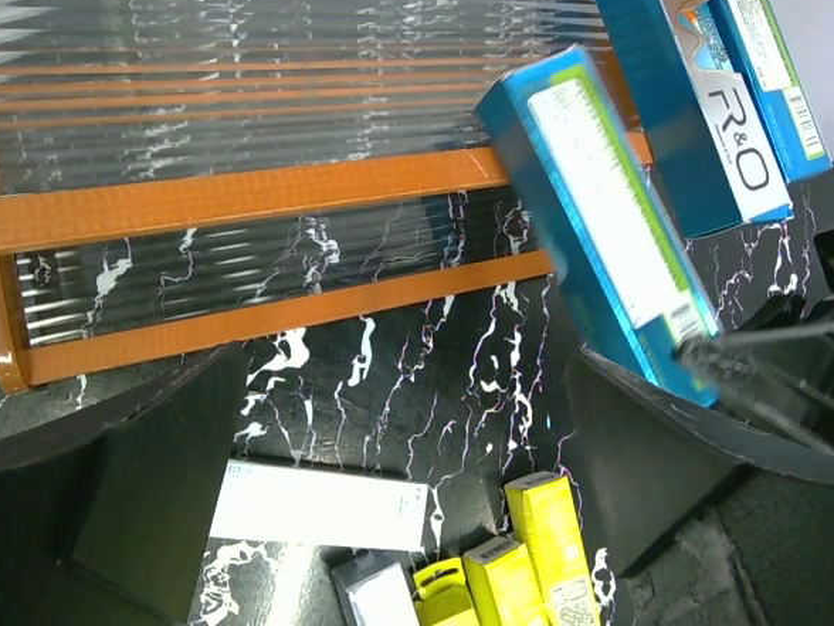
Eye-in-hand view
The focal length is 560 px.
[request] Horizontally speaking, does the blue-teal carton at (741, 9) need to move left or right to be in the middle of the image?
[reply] Left.
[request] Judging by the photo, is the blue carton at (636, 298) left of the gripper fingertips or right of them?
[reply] Right.
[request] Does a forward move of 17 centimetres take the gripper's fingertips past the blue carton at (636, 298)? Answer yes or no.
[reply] Yes.
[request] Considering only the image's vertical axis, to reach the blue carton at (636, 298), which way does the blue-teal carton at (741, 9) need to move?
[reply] Down.
